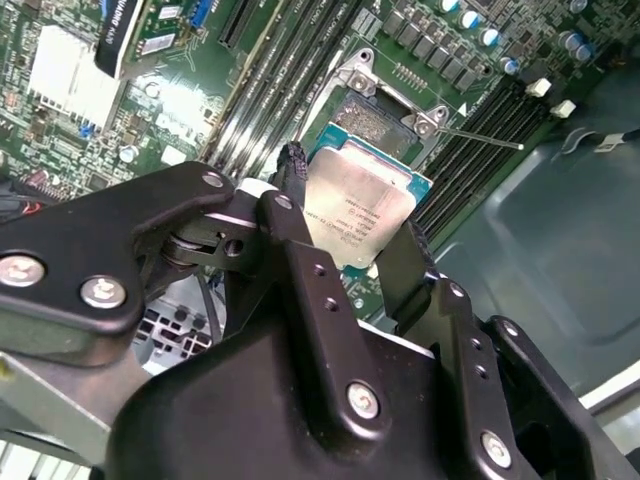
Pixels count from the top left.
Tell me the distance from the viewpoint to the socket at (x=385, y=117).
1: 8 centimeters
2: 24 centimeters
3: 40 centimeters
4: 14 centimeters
2
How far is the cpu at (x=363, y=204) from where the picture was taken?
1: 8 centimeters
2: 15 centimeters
2
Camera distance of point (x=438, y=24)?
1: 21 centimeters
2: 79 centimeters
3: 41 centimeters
1
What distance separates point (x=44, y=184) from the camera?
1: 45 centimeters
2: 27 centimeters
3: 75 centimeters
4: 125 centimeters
2
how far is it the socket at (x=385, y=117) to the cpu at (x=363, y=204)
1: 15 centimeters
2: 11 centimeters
2
